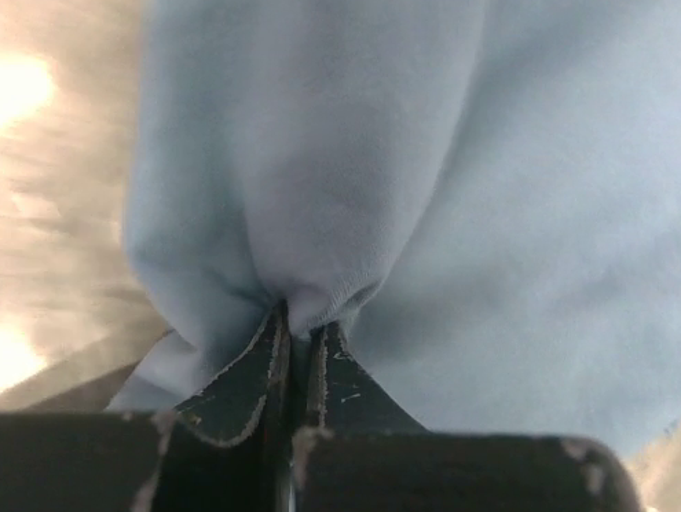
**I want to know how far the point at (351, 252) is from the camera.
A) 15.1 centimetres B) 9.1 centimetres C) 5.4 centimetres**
A) 15.1 centimetres

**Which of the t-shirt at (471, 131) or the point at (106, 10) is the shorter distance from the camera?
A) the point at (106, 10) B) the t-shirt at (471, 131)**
A) the point at (106, 10)

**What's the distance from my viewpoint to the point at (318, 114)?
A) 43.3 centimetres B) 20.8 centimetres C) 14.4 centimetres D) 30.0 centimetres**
C) 14.4 centimetres

